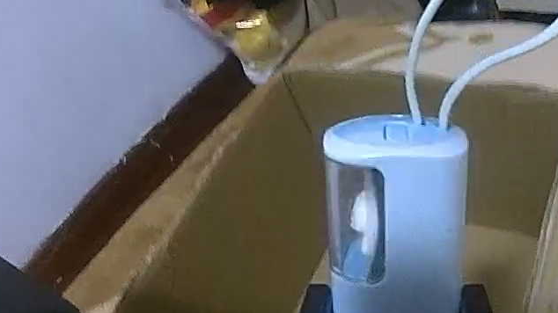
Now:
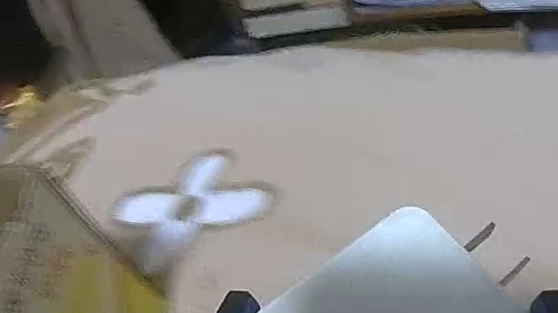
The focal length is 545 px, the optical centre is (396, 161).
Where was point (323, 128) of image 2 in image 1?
out of view
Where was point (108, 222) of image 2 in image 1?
hidden
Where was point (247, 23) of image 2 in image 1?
out of view
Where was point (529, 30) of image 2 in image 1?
out of view
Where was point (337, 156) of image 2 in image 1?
out of view
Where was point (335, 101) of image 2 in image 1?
out of view
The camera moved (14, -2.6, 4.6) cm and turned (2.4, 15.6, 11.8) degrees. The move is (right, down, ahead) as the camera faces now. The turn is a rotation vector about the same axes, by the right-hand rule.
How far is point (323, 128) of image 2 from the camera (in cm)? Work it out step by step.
In image 1: out of view, so can't triangulate
Estimated depth ≈ 32.6 cm
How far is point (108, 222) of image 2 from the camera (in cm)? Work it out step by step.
In image 1: hidden, so can't triangulate
Estimated depth ≈ 30.5 cm
